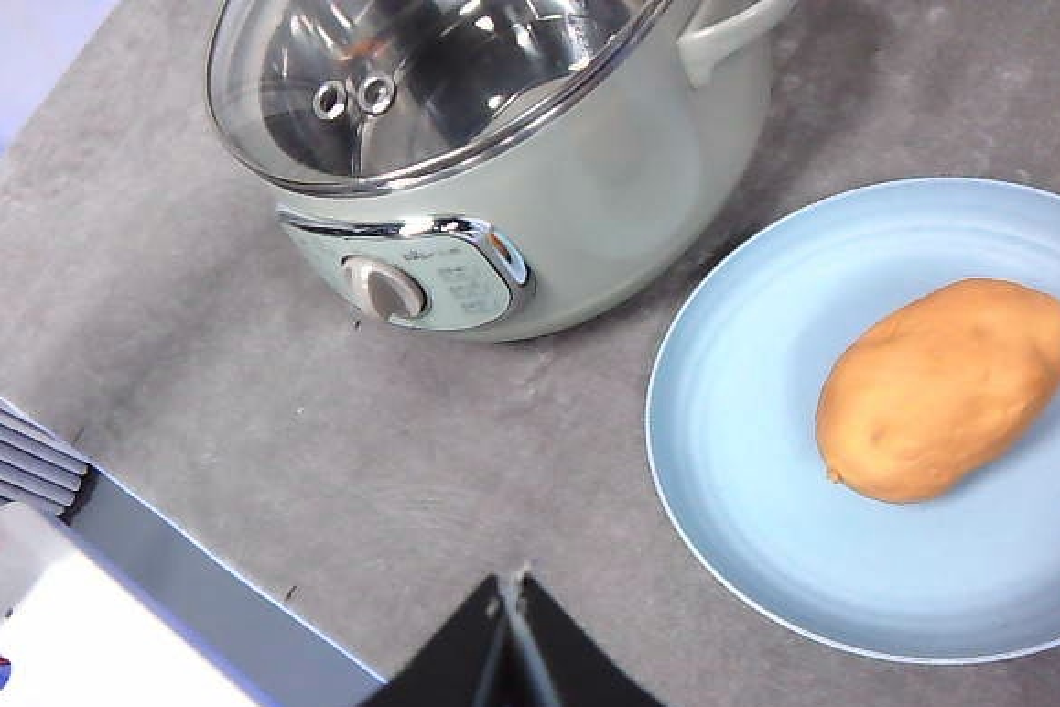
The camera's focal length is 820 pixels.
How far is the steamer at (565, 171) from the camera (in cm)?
35.9
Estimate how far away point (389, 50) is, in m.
0.449
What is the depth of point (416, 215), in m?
0.324
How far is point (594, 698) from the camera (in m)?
0.091
